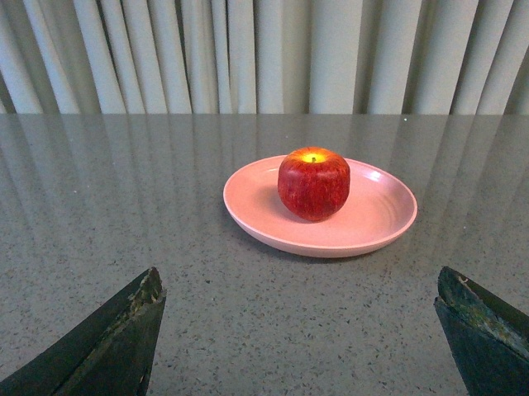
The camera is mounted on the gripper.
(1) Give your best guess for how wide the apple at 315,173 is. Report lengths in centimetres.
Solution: 6.8
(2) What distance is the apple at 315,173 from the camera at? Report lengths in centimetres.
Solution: 29.7
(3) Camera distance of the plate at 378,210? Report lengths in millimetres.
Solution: 350
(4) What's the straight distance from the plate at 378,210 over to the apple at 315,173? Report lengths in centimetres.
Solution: 9.8
